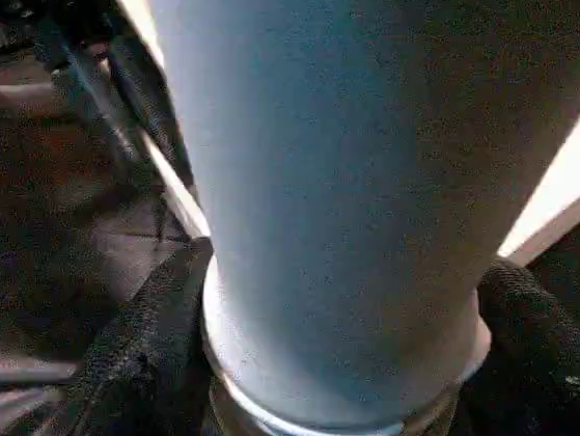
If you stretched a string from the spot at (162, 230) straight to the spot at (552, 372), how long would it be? Best guess: 141 millimetres.
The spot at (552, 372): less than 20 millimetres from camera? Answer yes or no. No.
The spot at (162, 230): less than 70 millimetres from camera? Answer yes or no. No.
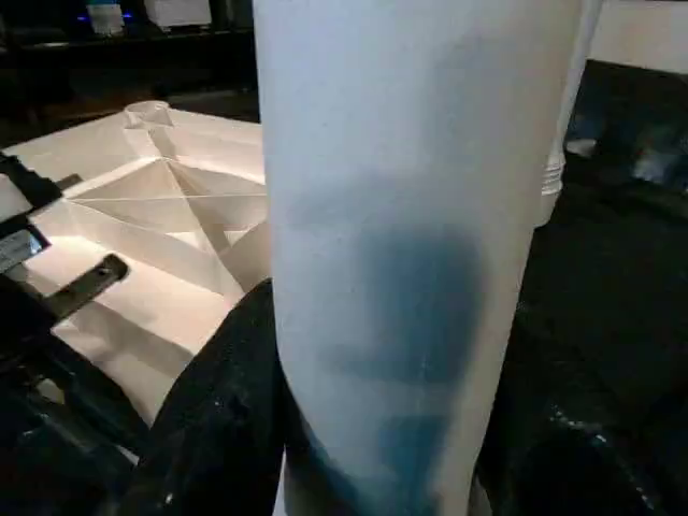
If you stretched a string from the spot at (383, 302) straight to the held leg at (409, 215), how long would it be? Best guess: 13 millimetres.
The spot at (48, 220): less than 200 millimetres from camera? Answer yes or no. No.
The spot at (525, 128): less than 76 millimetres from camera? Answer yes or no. Yes.
